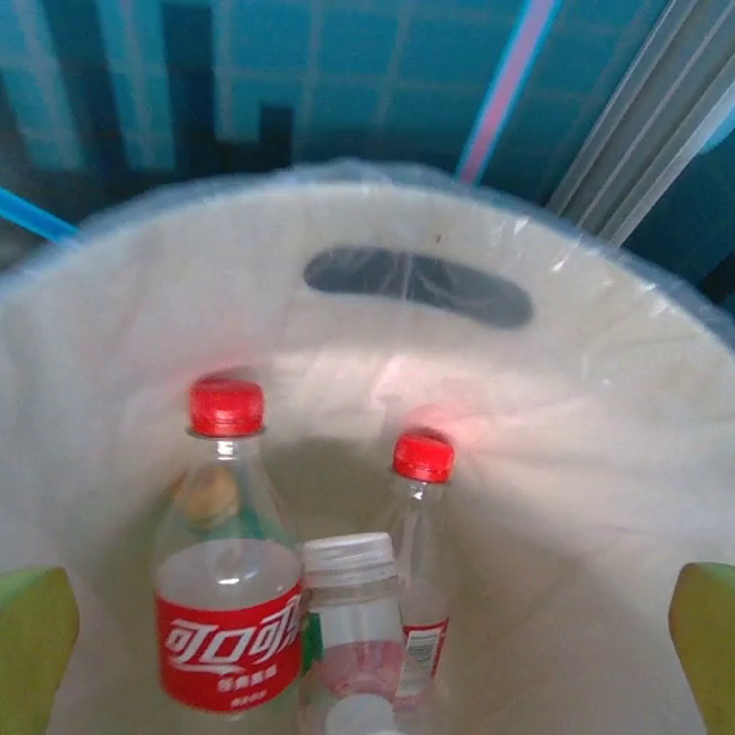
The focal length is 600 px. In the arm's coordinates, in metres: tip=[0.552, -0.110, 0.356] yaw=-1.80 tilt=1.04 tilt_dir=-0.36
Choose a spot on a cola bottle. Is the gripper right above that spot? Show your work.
Cola bottle: at (227, 613)
Where the gripper would land: (283, 692)
Offset right in the picture ≈ -0.024 m
Offset up in the picture ≈ 0.025 m
Picture right, in the arm's axes = (cos(yaw), sin(yaw)) = (cos(-1.80), sin(-1.80)) = (-0.227, -0.974)
Picture up, in the arm's axes = (-sin(yaw), cos(yaw)) = (0.974, -0.227)
Move = offset right · picture right + offset up · picture up = -0.024 · (-0.227, -0.974) + 0.025 · (0.974, -0.227) = (0.030, 0.018) m
New position = tip + move = (0.552, -0.110) + (0.030, 0.018) = (0.582, -0.092) m
Distance to move = √(0.030² + 0.018²) = 0.035 m
Lined up (within 0.02 m)? 0.035 ≥ 0.02, so no
